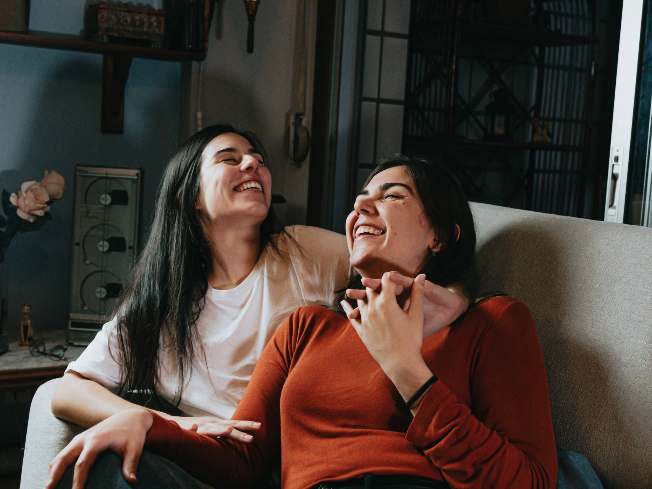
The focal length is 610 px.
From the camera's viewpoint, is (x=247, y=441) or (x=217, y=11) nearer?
(x=247, y=441)

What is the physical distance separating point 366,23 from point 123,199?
1274 mm

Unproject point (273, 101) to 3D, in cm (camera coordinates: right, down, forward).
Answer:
(-23, -62, 263)

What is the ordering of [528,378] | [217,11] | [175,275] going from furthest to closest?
[217,11], [175,275], [528,378]

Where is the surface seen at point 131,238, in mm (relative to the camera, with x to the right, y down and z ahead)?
(-686, -22, 2145)

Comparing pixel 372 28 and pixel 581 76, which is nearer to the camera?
pixel 372 28

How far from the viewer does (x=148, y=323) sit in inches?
59.6

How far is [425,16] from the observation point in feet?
10.1

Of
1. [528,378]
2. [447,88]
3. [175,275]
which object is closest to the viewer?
[528,378]

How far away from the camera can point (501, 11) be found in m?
3.03

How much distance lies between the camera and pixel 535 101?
11.6 feet

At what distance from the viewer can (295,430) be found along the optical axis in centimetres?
115

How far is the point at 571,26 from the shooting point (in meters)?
3.65

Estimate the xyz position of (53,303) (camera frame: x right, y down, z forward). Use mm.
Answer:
(-1068, 231, 2389)

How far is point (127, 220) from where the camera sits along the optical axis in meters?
2.14

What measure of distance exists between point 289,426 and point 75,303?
1.26 m

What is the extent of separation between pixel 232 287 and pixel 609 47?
3.24 meters

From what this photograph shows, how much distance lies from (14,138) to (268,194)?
1238 millimetres

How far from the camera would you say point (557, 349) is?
117 centimetres

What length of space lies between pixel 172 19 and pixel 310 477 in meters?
1.88

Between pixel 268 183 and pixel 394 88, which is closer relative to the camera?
pixel 268 183

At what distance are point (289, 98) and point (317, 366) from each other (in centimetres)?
173

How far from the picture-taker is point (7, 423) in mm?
2335
